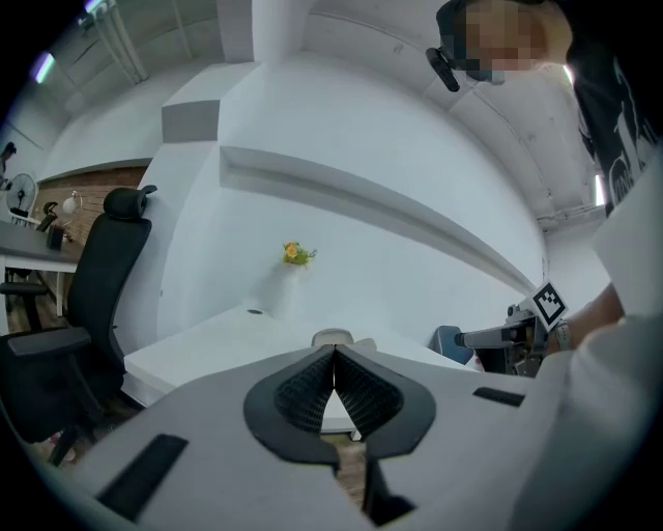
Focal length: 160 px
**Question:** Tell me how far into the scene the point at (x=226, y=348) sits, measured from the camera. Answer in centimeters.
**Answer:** 27.8

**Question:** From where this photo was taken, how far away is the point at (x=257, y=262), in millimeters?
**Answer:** 726

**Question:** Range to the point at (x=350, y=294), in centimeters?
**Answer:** 82.2

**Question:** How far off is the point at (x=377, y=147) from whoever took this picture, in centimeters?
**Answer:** 76.4

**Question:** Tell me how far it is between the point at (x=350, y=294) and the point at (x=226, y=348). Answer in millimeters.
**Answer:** 636

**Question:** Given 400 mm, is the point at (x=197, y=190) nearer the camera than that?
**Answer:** No

